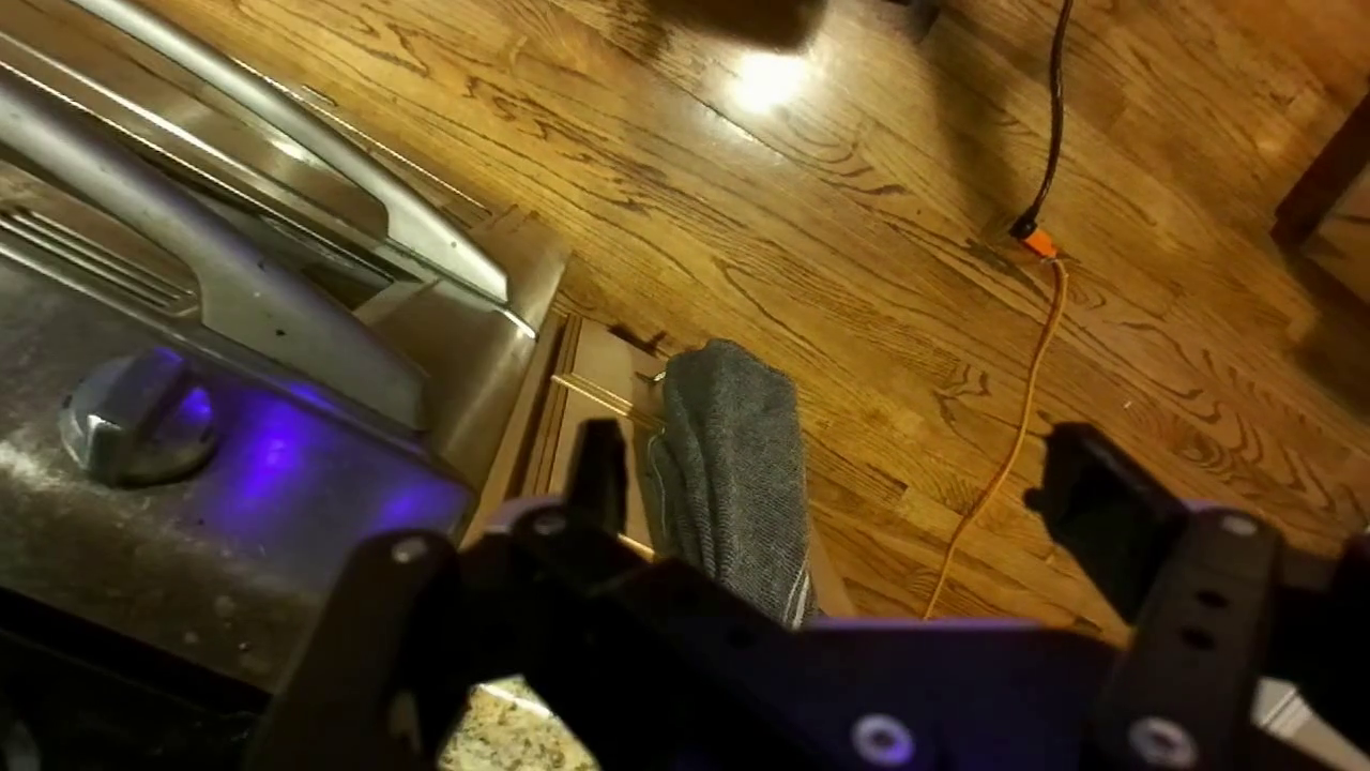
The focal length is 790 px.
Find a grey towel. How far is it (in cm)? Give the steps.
Position in the image: (737, 470)
Edge pixels: (644, 510), (806, 470)
Apparent size = √((806 − 644)² + (510 − 470)²) = 167 px
Actual size ≈ 13.9 cm
Depth = focal length × actual size ÷ apparent size = 790 × 13.9 ÷ 167 = 65.8 cm
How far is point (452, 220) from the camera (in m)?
0.635
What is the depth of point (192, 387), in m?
0.301
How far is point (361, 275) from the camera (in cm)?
56.5
